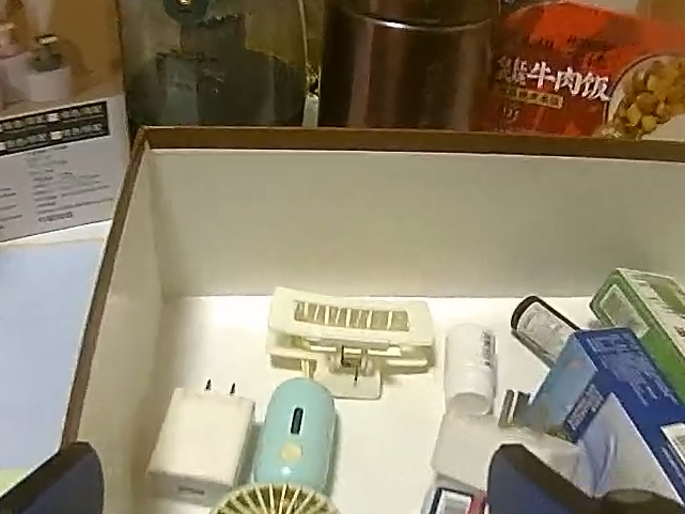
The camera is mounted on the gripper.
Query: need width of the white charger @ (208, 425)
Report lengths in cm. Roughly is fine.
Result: 4 cm.
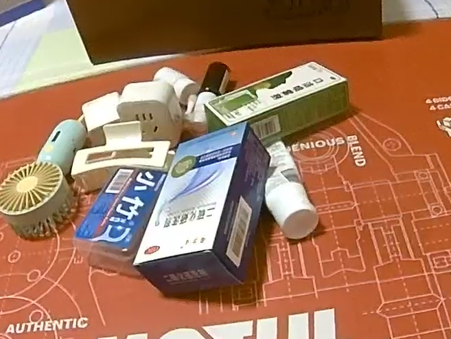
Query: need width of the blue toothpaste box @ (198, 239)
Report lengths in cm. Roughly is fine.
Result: 7 cm.
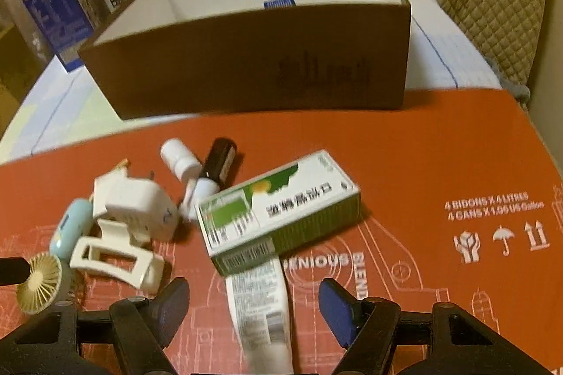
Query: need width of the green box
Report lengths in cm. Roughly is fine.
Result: 6 cm.
